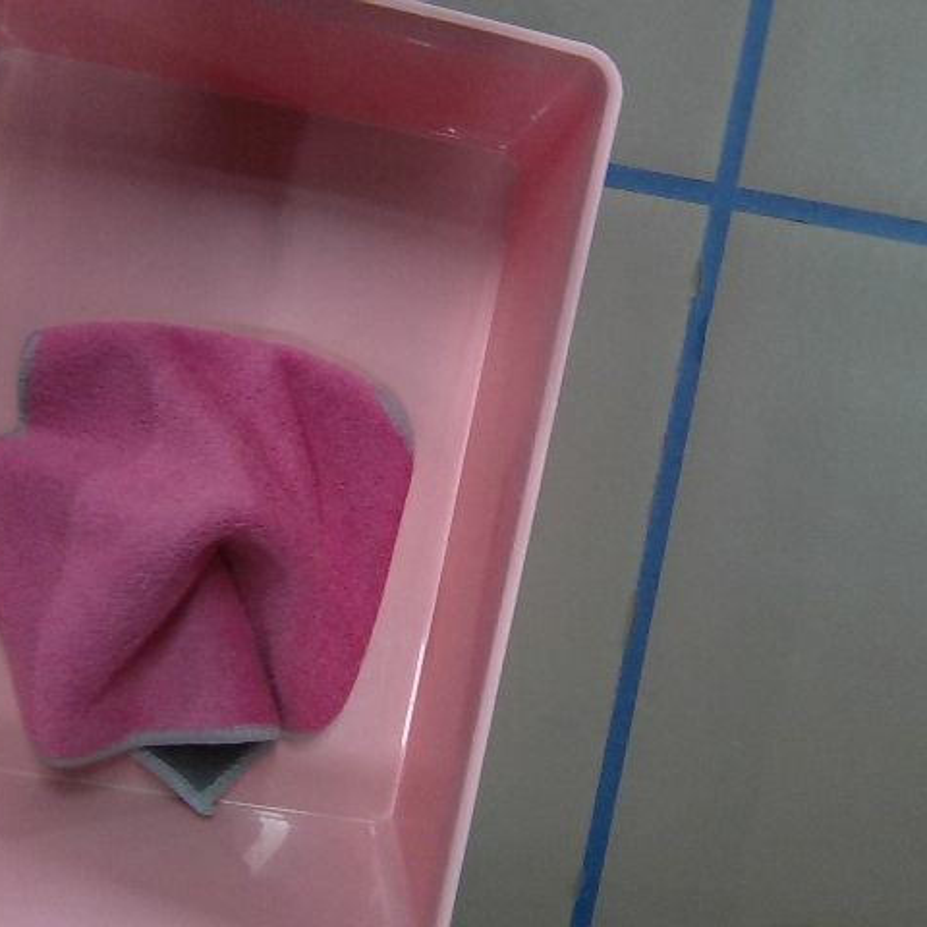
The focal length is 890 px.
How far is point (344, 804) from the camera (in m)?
0.408
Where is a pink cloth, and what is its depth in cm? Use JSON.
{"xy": [188, 510], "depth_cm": 33.8}
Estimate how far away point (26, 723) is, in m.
0.364
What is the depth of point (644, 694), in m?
0.414
